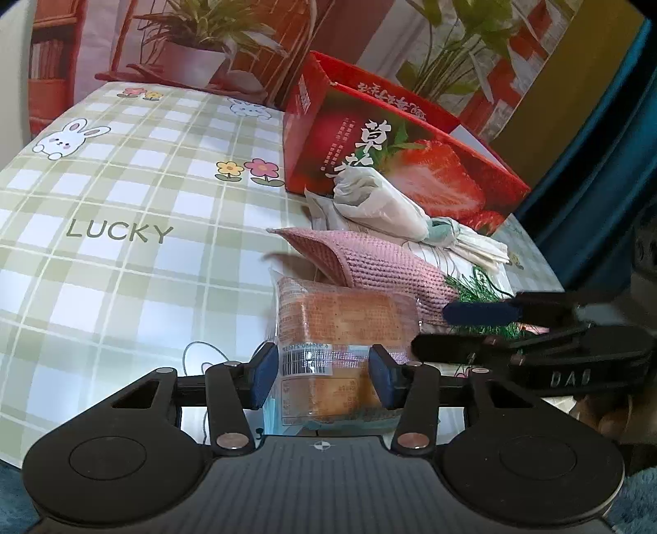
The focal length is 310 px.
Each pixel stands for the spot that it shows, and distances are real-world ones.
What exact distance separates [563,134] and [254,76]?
825 mm

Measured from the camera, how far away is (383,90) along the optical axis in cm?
41.8

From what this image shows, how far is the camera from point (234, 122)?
1.242 ft

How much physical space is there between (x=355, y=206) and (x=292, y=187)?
0.290ft

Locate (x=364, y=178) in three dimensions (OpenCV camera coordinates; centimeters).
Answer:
(3.3, -7.9, 23.5)

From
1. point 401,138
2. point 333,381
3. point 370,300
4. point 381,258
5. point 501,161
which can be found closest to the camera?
point 333,381

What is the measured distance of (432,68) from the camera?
51.7 centimetres

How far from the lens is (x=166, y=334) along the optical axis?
0.552 feet

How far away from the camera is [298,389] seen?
0.137 metres

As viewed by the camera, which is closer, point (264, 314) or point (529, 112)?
point (264, 314)

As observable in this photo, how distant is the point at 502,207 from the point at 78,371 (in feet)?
1.515

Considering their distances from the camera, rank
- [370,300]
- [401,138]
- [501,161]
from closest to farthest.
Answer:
1. [370,300]
2. [401,138]
3. [501,161]

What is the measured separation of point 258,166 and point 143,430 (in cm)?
31.3

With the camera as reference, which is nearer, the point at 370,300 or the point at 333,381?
the point at 333,381

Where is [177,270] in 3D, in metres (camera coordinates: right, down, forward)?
(-0.103, -0.005, 0.199)

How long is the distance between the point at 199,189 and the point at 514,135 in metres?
0.775

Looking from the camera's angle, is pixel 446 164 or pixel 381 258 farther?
pixel 446 164

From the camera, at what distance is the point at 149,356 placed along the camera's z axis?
15.5cm

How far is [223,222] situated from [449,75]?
0.604 m

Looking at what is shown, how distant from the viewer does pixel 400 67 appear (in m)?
0.519

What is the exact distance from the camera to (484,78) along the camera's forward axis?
51.5 centimetres

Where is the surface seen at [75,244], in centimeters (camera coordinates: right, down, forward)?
(-18.2, -2.5, 17.1)

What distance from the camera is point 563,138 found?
0.608 metres
